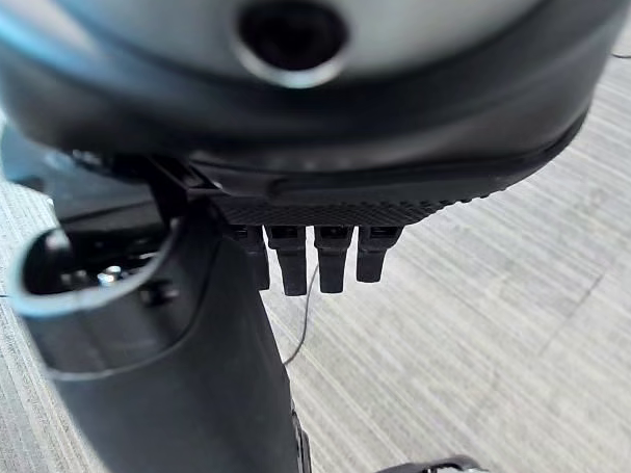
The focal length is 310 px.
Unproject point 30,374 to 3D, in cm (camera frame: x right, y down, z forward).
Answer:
(-64.4, 31.3, 70.0)

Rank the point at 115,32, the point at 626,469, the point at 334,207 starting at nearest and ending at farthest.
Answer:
the point at 115,32
the point at 334,207
the point at 626,469

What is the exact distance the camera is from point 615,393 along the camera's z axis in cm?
50.7

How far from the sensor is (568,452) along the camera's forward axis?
0.482 metres

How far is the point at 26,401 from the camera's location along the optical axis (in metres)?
0.673

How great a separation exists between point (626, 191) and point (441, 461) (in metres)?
0.695

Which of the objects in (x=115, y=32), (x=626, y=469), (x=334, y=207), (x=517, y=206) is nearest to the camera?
(x=115, y=32)

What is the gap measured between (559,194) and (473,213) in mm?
193

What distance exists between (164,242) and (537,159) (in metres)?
0.070

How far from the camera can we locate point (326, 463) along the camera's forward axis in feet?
1.767

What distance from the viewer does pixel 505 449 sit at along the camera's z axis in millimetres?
499

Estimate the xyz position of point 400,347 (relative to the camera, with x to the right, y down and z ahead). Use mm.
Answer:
(166, 218, 601)

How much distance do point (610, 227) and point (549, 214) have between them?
115mm

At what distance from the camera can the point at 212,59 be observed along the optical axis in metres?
0.041

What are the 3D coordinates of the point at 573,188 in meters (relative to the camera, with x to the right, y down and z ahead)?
(0.584, -0.108, 0.708)

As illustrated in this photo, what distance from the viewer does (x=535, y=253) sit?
25.62 inches

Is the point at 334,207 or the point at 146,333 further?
the point at 334,207

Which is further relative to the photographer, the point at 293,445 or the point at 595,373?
the point at 595,373

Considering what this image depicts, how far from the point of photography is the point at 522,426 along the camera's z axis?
0.510m

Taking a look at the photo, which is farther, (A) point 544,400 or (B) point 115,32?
(A) point 544,400

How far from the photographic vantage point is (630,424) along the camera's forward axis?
48.3cm

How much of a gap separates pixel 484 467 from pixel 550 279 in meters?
0.373

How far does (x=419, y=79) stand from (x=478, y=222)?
0.751 m
